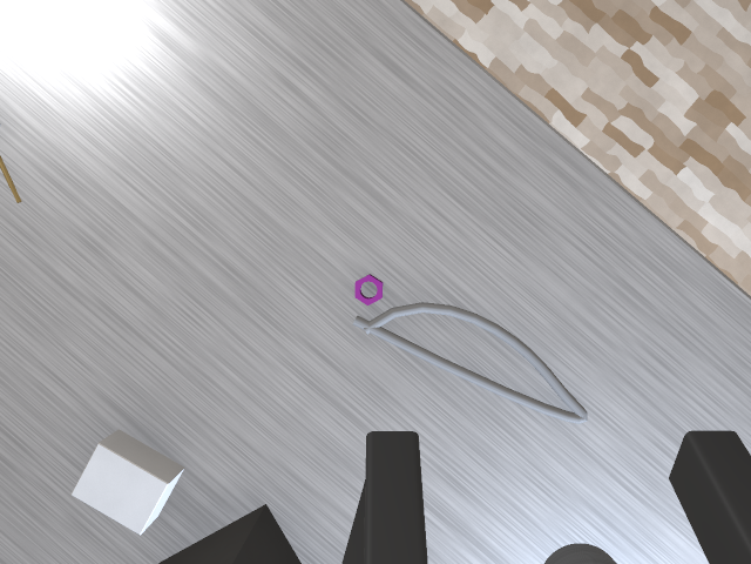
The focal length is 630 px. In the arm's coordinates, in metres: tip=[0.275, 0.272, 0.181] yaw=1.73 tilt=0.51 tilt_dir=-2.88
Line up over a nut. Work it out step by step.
Nut: pixel (362, 296)
Going straight down, the gripper lands at: (457, 303)
Gap right in the picture ~ -0.057 m
Gap up in the picture ~ 0.005 m
Picture right, in the arm's axes = (cos(yaw), sin(yaw)) = (cos(1.73), sin(1.73)) = (-0.159, 0.987)
Picture up, in the arm's axes = (-sin(yaw), cos(yaw)) = (-0.987, -0.159)
Move = gap right * picture right + gap up * picture up = -0.057 * (-0.159, 0.987) + 0.005 * (-0.987, -0.159) = (0.004, -0.057) m
New position = tip + move = (0.275, 0.272) + (0.004, -0.057) = (0.279, 0.215) m
Length of the move = sqrt(0.004**2 + (-0.057)**2) = 0.057 m
Lined up to begin with (within 0.02 m)? 0.057 >= 0.02, so no
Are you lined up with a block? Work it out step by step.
Block: pixel (127, 481)
Going straight down, the gripper lands at: (457, 303)
Gap right in the picture ~ -0.195 m
Gap up in the picture ~ -0.103 m
Picture right, in the arm's axes = (cos(yaw), sin(yaw)) = (cos(1.73), sin(1.73)) = (-0.159, 0.987)
Picture up, in the arm's axes = (-sin(yaw), cos(yaw)) = (-0.987, -0.159)
Move = gap right * picture right + gap up * picture up = -0.195 * (-0.159, 0.987) + (-0.103) * (-0.987, -0.159) = (0.133, -0.176) m
New position = tip + move = (0.275, 0.272) + (0.133, -0.176) = (0.408, 0.096) m
Length of the move = sqrt(0.133**2 + (-0.176)**2) = 0.221 m
Lined up (within 0.02 m)? 0.221 >= 0.02, so no
